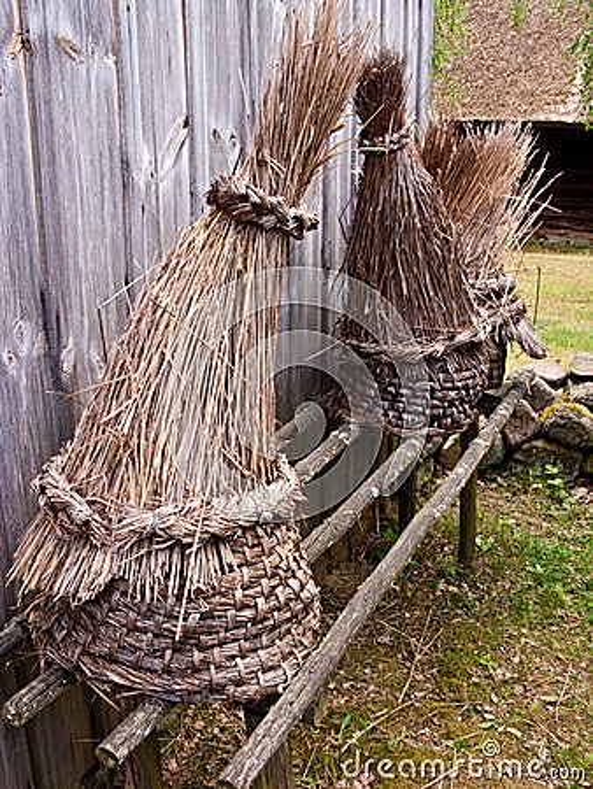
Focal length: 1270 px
What's the physical length of the braided straw band located at (141, 537), in centimetres? Just the number.
=> 42
The wicker basket base located at (209, 632) vs the straw bundle located at (409, 262): which is larger in real life?
=> straw bundle
The wicker basket base located at (209, 632) is how far from the camera, in centimetres? Just the number.
=> 194
